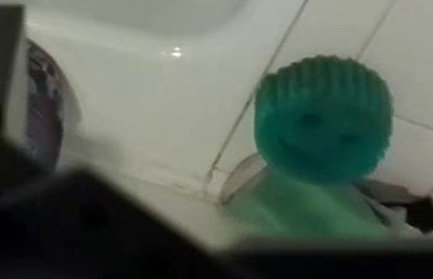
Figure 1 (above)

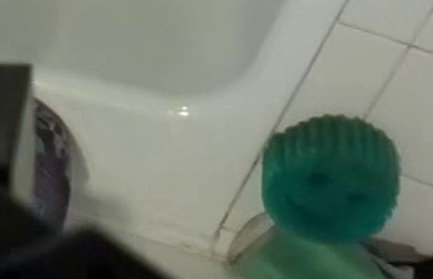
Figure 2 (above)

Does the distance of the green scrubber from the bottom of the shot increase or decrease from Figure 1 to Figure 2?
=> decrease
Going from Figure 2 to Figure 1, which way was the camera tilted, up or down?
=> down
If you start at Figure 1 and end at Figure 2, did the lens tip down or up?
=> up
